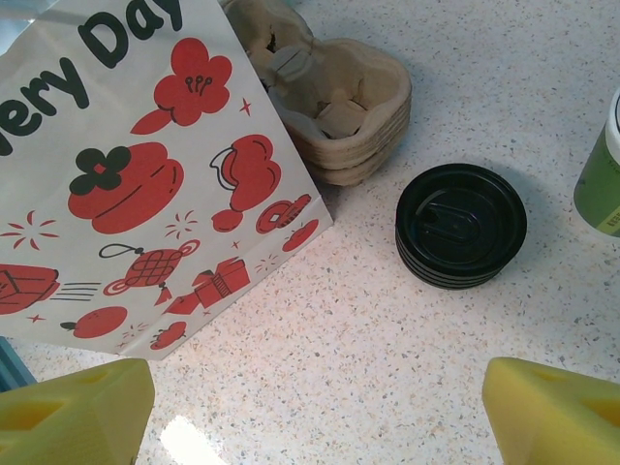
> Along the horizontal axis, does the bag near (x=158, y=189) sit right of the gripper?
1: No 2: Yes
1
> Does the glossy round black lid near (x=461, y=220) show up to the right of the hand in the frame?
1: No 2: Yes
2
